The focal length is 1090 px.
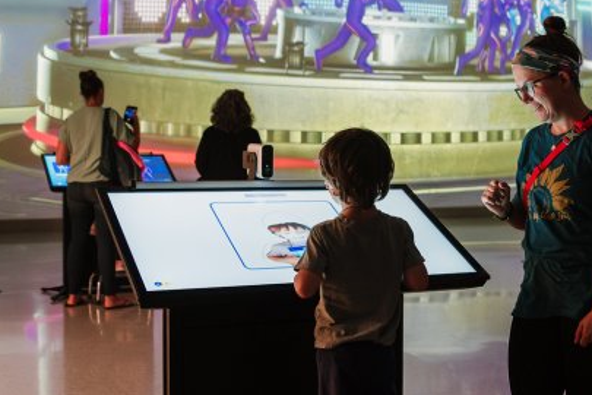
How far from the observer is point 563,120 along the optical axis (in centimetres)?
283

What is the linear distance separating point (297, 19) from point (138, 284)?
1088cm

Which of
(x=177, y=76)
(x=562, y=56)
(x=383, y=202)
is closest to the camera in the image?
(x=562, y=56)

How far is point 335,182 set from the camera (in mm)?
2660

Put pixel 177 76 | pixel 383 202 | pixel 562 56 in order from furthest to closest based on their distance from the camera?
pixel 177 76
pixel 383 202
pixel 562 56

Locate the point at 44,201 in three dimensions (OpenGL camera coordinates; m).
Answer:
(-2.74, -0.03, -12.61)

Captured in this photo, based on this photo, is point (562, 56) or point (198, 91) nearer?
point (562, 56)

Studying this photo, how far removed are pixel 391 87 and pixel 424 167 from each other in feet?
3.65

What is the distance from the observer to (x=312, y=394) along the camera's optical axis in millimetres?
2984

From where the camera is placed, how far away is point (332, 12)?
13.5 m

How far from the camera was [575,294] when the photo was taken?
2731 millimetres

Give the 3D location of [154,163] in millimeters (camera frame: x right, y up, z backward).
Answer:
(-1054, 263, -8496)

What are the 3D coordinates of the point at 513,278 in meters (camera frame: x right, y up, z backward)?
(1.74, -0.65, -8.63)

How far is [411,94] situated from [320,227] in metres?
11.2

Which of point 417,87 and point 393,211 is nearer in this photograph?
point 393,211

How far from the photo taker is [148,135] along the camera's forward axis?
1302 centimetres

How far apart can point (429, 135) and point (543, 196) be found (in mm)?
11041

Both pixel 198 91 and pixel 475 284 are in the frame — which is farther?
pixel 198 91

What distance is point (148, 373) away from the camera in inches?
213

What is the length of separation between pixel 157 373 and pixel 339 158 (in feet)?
9.97

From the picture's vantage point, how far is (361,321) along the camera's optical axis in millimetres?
2622

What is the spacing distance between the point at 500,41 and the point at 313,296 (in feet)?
39.4

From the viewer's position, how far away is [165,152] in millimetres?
13072
